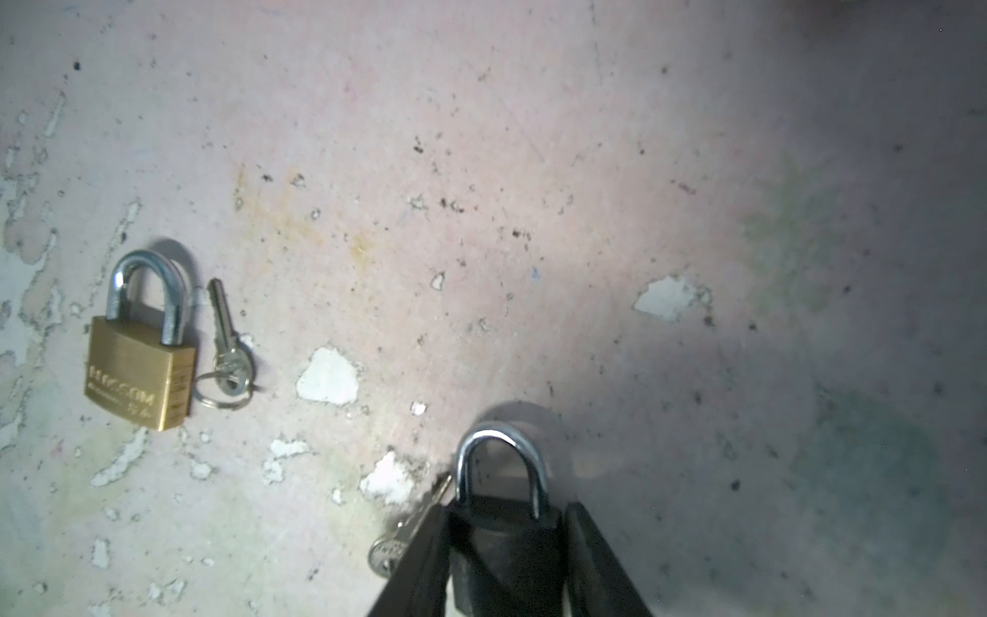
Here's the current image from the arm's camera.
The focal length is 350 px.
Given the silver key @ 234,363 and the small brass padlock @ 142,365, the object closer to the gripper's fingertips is the silver key.
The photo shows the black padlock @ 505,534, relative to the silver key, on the right.
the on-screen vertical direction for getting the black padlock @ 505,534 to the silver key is up
